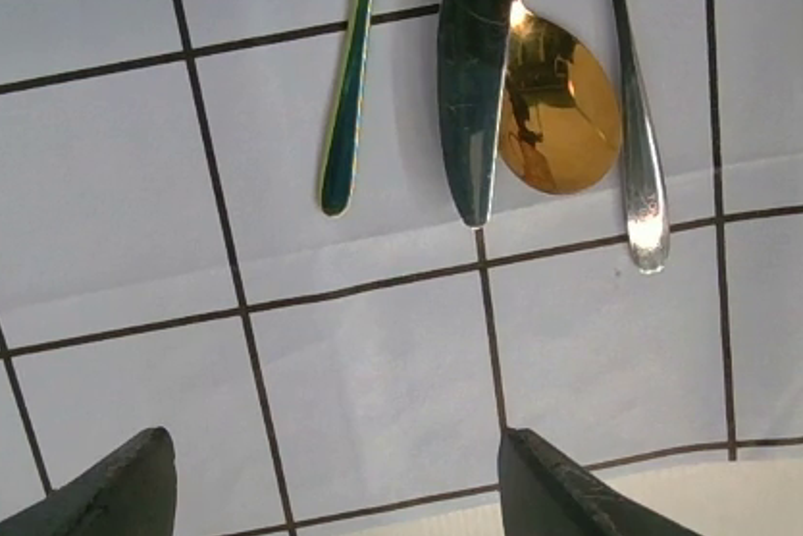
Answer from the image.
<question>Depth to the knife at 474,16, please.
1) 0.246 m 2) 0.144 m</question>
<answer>1</answer>
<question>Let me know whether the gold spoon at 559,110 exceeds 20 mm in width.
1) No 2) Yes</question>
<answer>2</answer>
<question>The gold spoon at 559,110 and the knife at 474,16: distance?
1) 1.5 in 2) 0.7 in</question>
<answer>1</answer>
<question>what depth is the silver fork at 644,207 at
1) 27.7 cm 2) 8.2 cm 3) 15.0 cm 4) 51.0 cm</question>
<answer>1</answer>
